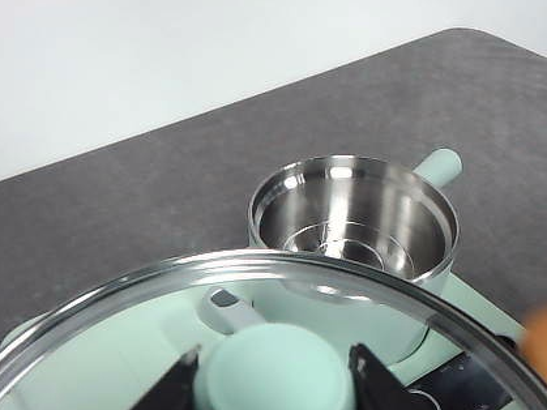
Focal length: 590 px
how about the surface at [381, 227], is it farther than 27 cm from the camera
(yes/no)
yes
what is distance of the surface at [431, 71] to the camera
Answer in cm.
94.4 cm
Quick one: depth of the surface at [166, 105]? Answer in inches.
31.5 in
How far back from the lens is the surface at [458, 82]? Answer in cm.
91.7 cm
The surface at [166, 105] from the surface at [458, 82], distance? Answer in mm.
446 mm
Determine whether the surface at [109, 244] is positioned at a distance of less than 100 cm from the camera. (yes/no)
yes
